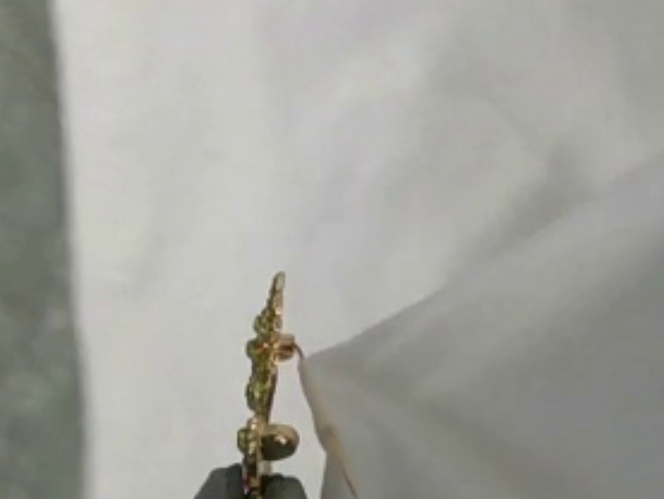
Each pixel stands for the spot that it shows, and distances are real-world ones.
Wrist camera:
The distance of pixel (10,207) from pixel (638,430) is about 22 cm.
The distance between the lens and pixel (391,351) is 22 cm.
The z-distance from the camera to pixel (638,430) is 20 cm.
Comparing pixel (514,471) and pixel (10,207), the smaller distance from the camera belongs to pixel (514,471).
In this image, the depth of pixel (566,392) is roughly 20 cm.
The estimated depth of pixel (406,416) from the camera is 22 cm.
